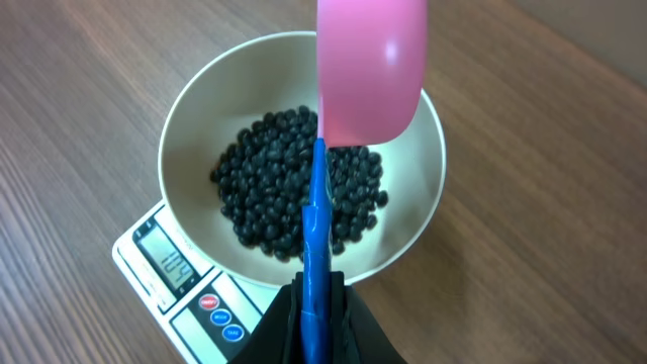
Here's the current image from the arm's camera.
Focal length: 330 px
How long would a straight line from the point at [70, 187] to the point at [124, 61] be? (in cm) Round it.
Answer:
Estimated: 14 cm.
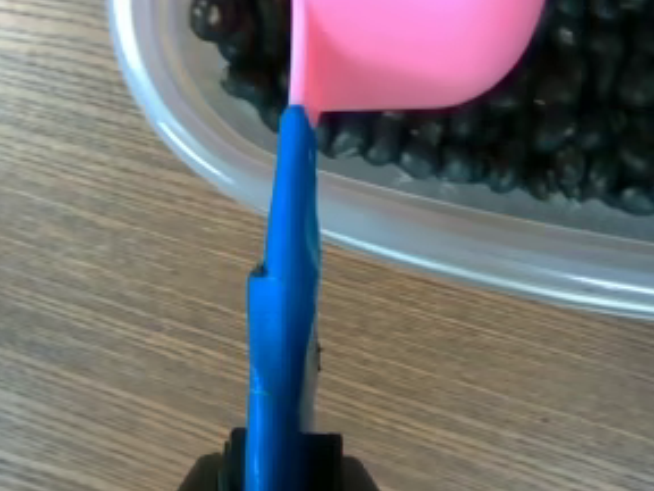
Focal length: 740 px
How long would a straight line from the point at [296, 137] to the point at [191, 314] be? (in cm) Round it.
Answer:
Estimated: 12 cm.
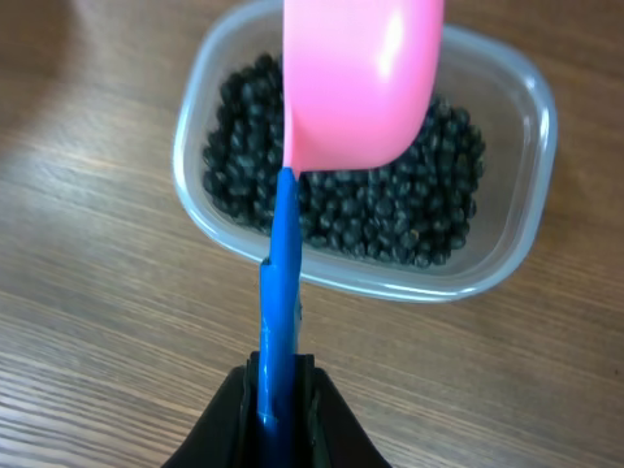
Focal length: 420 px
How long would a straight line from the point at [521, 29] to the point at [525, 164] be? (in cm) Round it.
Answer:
Estimated: 12 cm.
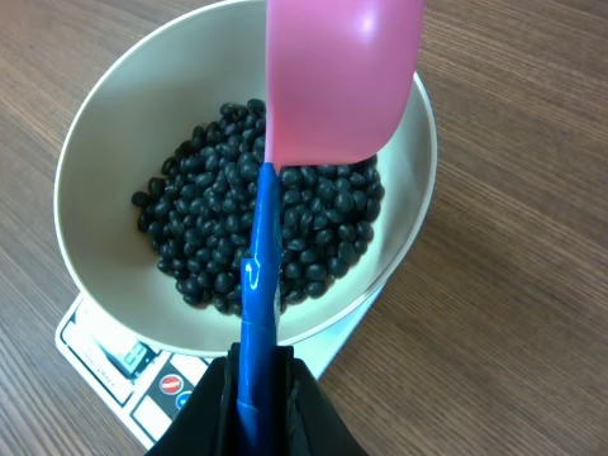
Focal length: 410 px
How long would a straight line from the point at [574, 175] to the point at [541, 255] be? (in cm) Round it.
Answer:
Estimated: 5 cm.
